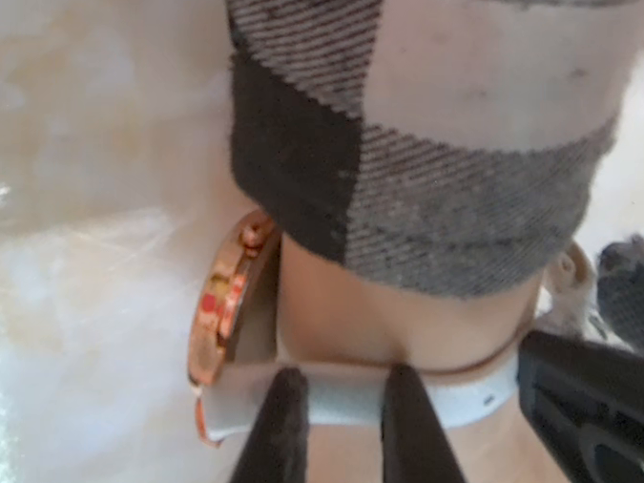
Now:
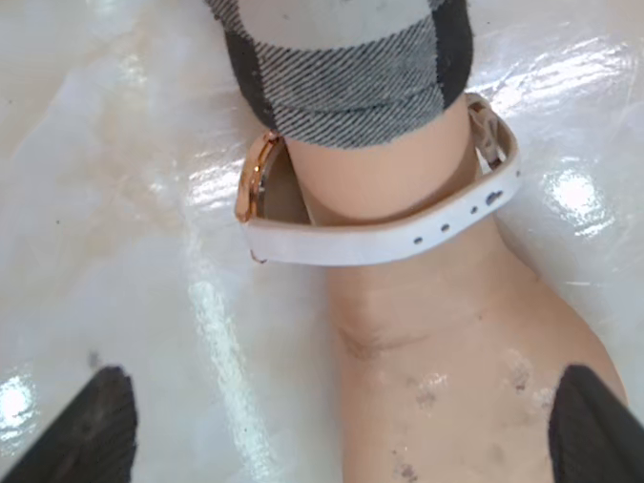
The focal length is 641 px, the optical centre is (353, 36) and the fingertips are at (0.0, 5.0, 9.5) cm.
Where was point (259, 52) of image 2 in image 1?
[372, 141]
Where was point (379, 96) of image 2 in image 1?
[541, 224]
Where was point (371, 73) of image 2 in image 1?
[553, 190]
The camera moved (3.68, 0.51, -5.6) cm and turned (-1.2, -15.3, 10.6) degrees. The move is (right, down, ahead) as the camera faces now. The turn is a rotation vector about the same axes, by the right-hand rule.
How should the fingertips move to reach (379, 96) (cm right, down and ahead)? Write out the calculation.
In image 1: (541, 224)
Lens distortion: small
With the camera's turn undone = (541, 224) rotated by (1.2, 15.3, -10.6) degrees = (782, 174)
Parallax in x = 782 − 379 = 403 px
Pixels from centre = 782 − 353 = 429 px
Depth = (focal length × move right − pixels from centre × move ahead) / parallax = (641 × 3.68 − 429 × (-5.6)) / 403 = (2358.88 − (-2402.4)) / 403 = 4761.28 / 403 = 11.8 cm
Right of the camera = (x − centre x) × depth / focal length = (379 − 353) × 11.8 / 641 = 0.5 cm
Down from the camera = (y − centre y) × depth / focal length = (96 − 36) × 11.8 / 641 = 1.1 cm
From the fingertips = (right, down, depth) − fingertips = (0.5, 1.1, 11.8) − (0.0, 5.0, 9.5) = (0.5, -3.9, 2.3) cm
Between the fingers? no
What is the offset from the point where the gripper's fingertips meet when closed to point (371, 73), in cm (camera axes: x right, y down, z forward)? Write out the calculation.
In image 1: (553, 190)
Lens distortion: small
With the camera's turn undone = (553, 190) rotated by (1.2, 15.3, -10.6) degrees = (790, 134)
Parallax in x = 790 − 371 = 419 px
Pixels from centre = 790 − 353 = 437 px
Depth = (focal length × move right − pixels from centre × move ahead) / parallax = (641 × 3.68 − 437 × (-5.6)) / 419 = (2358.88 − (-2447.2)) / 419 = 4806.08 / 419 = 11.5 cm
Right of the camera = (x − centre x) × depth / focal length = (371 − 353) × 11.5 / 641 = 0.3 cm
Down from the camera = (y − centre y) × depth / focal length = (73 − 36) × 11.5 / 641 = 0.7 cm
From the fingertips = (right, down, depth) − fingertips = (0.3, 0.7, 11.5) − (0.0, 5.0, 9.5) = (0.3, -4.3, 2.0) cm
Between the fingers? no
